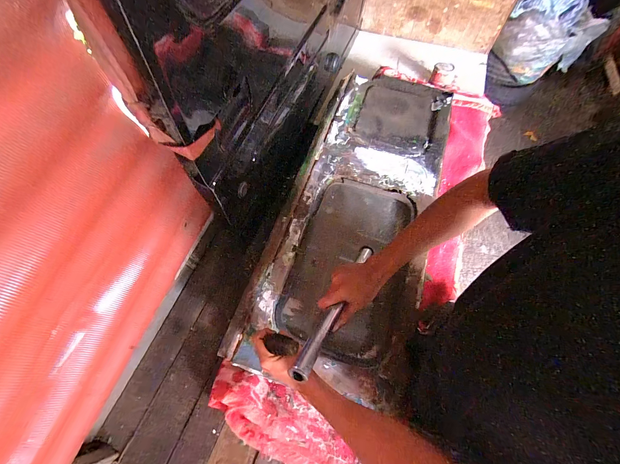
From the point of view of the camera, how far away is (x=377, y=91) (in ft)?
2.999

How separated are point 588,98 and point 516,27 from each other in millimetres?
957

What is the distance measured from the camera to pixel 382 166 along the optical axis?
0.777 metres

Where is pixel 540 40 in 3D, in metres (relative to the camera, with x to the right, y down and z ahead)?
(1.254, -1.039, 1.467)

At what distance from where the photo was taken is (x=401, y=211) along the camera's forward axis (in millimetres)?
734

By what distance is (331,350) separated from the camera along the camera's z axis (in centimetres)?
58.1

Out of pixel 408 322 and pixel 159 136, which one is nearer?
pixel 159 136

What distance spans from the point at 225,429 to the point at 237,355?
0.169 metres

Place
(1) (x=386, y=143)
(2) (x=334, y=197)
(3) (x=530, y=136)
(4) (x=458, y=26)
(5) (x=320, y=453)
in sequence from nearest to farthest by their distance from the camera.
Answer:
(5) (x=320, y=453) < (2) (x=334, y=197) < (1) (x=386, y=143) < (4) (x=458, y=26) < (3) (x=530, y=136)

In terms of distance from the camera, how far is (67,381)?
38.2 cm

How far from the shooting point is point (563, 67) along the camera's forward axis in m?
1.594

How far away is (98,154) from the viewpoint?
38.1cm

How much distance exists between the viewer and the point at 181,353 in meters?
0.635

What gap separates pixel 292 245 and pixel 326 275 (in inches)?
4.27

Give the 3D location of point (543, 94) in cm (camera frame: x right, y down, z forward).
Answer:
(157.9, -93.5, 183.0)

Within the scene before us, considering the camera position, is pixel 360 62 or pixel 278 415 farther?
pixel 360 62

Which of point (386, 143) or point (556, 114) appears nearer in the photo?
point (386, 143)

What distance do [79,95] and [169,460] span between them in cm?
67.0

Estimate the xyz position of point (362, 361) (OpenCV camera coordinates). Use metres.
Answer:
(0.111, 0.273, 0.571)

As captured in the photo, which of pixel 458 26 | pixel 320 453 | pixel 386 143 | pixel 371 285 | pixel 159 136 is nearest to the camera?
pixel 159 136

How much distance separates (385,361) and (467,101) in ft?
3.058

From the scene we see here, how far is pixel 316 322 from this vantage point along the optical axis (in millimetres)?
620

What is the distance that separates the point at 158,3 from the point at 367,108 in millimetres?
608
